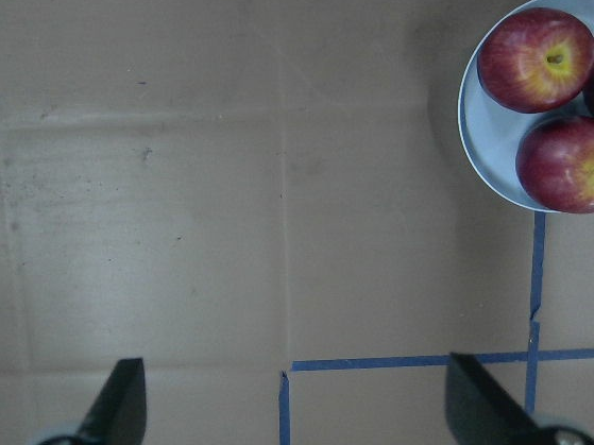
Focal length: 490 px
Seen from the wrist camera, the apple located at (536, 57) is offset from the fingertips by 18.9 cm to the right.
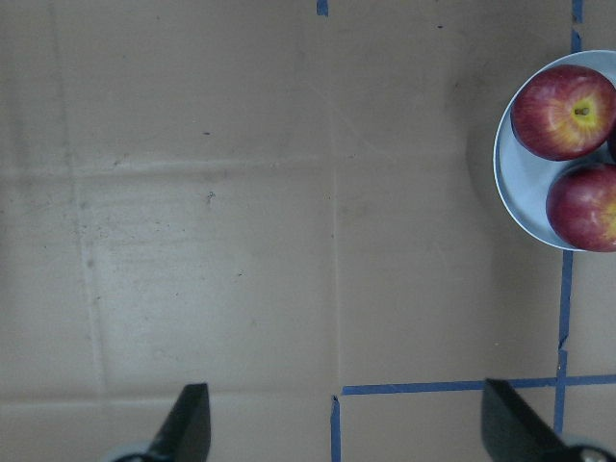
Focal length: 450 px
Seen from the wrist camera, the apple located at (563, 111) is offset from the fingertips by 18.9 cm to the right.
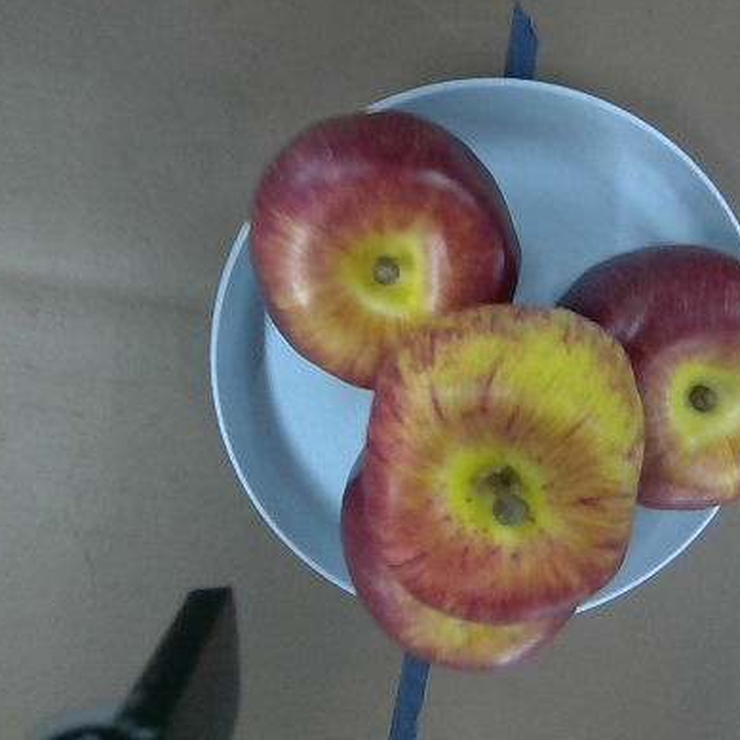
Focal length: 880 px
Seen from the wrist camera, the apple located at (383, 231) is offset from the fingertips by 2.5 cm to the left.
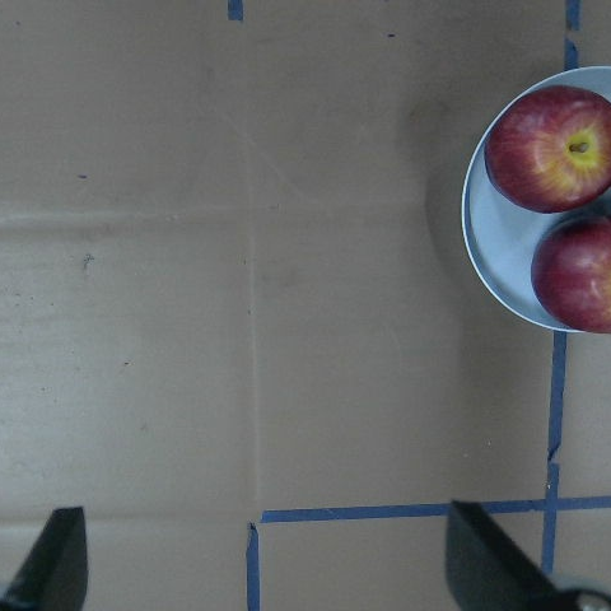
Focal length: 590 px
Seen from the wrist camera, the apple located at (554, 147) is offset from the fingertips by 18.9 cm to the right.
